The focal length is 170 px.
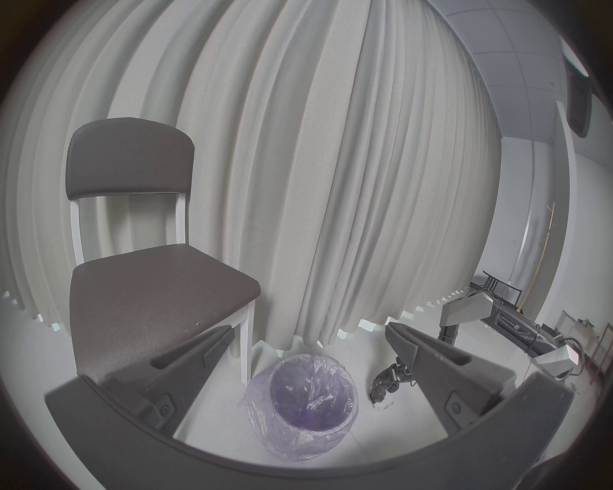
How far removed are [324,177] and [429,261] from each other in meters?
0.985

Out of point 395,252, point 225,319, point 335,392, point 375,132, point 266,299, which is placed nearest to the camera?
point 225,319

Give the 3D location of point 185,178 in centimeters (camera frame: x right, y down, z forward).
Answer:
(-38.0, -21.2, 43.1)

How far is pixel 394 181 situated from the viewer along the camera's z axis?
2.078ft

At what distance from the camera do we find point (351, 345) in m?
0.787

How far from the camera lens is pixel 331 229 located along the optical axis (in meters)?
0.600

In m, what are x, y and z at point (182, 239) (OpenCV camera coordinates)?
(-0.431, -0.023, 0.502)

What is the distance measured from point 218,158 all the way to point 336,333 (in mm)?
843

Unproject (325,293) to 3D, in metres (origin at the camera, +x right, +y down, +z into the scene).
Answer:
(0.080, 0.185, 0.628)

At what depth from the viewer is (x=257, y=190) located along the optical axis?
0.416m

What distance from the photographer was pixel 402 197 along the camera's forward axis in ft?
2.176

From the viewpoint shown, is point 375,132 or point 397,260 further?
point 397,260

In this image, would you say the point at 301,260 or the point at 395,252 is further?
the point at 395,252

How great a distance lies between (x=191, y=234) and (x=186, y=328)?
0.388 m

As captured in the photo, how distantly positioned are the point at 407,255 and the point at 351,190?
551mm

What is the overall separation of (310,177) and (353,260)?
1.064ft

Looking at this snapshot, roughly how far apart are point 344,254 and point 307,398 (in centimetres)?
48.3

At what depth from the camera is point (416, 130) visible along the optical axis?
582 mm

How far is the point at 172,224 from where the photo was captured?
0.493 m

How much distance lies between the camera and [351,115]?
0.457m

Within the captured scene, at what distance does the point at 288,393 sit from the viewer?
13.88 inches

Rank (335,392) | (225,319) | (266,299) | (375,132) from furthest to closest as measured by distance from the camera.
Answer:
(266,299) → (375,132) → (335,392) → (225,319)

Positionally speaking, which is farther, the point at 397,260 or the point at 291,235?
the point at 397,260
